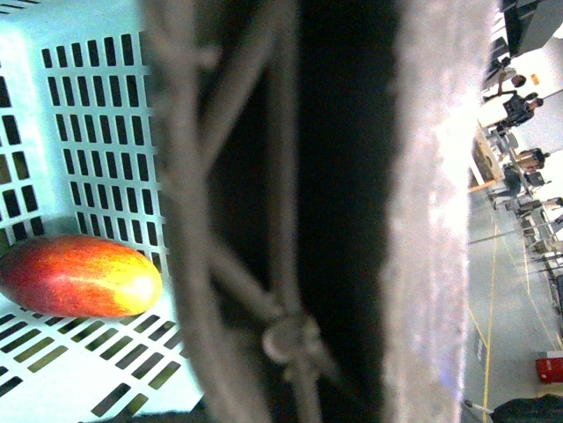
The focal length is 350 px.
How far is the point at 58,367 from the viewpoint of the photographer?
24.3cm

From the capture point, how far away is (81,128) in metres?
0.283

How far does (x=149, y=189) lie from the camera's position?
0.916 feet

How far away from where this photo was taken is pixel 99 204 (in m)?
0.305

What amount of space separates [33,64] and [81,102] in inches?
1.83

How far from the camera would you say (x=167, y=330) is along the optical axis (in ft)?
0.912

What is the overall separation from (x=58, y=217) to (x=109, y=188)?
0.225ft

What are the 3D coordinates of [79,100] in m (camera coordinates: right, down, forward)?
(-0.159, -0.091, 0.274)

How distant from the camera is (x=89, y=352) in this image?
0.256 m

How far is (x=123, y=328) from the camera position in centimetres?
27.9

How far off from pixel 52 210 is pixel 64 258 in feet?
0.289

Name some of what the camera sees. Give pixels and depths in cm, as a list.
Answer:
- basket floor [98, 374]: 24.1 cm

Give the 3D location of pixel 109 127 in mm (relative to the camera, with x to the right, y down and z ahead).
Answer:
(-135, -70, 274)

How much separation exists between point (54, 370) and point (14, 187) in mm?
155

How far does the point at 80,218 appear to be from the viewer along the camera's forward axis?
0.320 meters
